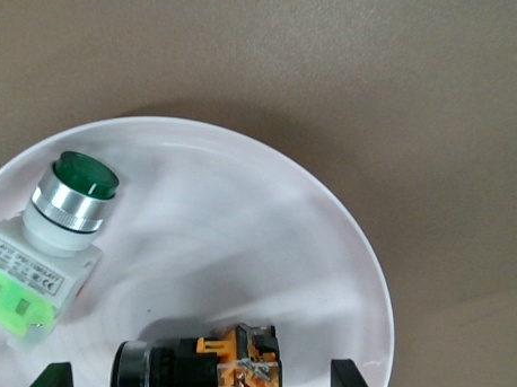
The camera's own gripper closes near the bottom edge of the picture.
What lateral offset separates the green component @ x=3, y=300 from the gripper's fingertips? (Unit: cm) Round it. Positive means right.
-7
